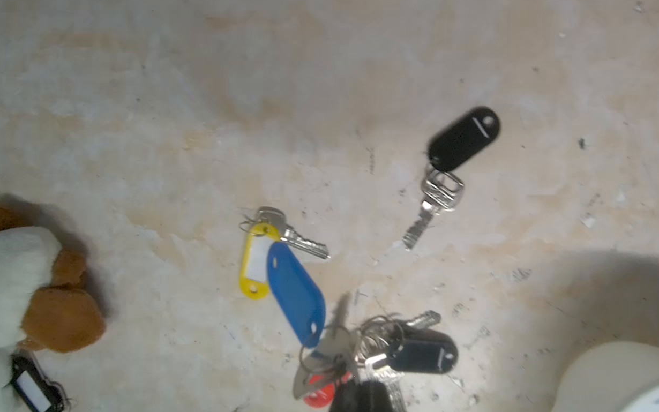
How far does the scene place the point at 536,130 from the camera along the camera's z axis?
0.679 ft

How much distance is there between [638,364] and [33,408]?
38.4 centimetres

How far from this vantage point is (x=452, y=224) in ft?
0.727

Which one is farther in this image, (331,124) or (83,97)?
(83,97)

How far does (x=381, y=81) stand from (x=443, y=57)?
4.1 cm

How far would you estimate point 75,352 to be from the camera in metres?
0.279

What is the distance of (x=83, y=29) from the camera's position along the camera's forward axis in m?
0.255

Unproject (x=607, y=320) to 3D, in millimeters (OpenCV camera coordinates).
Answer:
(175, 68, 208)

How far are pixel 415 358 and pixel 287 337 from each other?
0.086 meters

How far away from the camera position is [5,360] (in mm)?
272

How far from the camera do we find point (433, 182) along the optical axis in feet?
0.725

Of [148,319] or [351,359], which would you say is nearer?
[351,359]

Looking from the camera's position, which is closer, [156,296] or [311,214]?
[311,214]

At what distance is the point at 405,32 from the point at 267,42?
0.088 m

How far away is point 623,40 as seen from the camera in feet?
0.632

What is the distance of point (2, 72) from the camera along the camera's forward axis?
268mm

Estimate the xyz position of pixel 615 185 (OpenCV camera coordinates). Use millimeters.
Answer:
(176, -12, 201)

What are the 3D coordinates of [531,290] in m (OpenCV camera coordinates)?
(0.129, 0.050, 0.216)

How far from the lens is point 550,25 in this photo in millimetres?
200

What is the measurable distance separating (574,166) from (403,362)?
0.157 meters

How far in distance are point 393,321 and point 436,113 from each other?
0.421 ft
